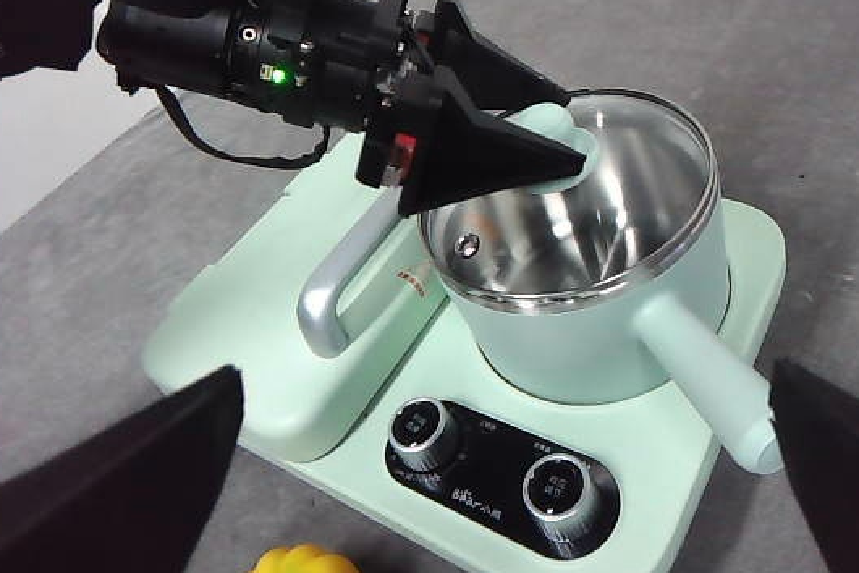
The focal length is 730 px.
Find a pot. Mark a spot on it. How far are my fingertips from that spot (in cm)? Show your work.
Where the fingertips would meet: at (512, 386), depth ≈ 12.3 cm
Pot: at (567, 311), depth ≈ 32.9 cm
Ahead = object depth - fingertip depth = 32.9 - 12.3 = 20.6 cm
Right of the fingertips ≈ 2.6 cm
Down from the fingertips ≈ 1.6 cm
Distance = sqrt(ahead^2 + right^2 + down^2) = sqrt(20.6^2 + 2.6^2 + 1.6^2) = 20.8 cm
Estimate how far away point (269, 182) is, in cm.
73.2
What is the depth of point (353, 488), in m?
0.387
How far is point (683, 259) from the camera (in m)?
0.333
